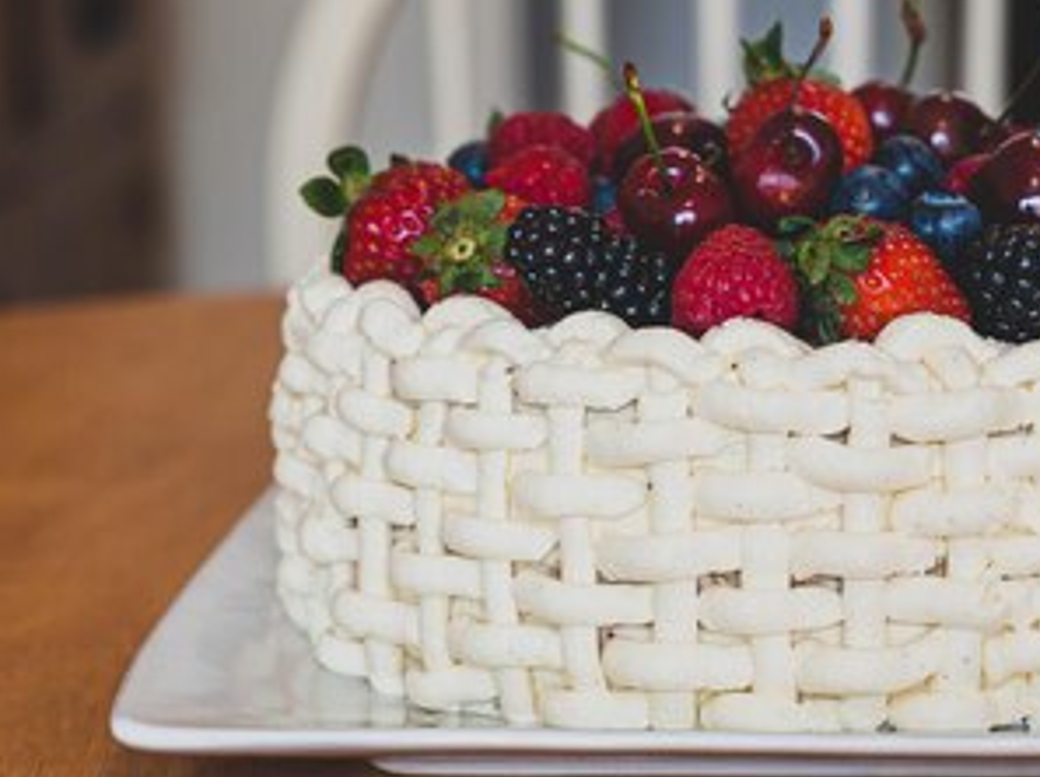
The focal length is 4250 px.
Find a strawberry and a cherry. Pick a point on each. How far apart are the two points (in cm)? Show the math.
Strawberry: pixel (870, 278), depth ≈ 97.8 cm
Cherry: pixel (670, 190), depth ≈ 100.4 cm
Gap across the image ≈ 5.1 cm
Depth gap = 100.4 - 97.8 = 2.6 cm
Total distance = √(gap across the image² + depth gap²) = √(5.1² + 2.6²) = 5.7 cm
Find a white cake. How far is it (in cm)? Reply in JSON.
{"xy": [796, 509], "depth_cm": 93.6}
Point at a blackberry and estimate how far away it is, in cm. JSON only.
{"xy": [590, 267], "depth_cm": 98.3}
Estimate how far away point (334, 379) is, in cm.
99.0
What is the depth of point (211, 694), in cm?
98.6
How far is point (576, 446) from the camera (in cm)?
94.5
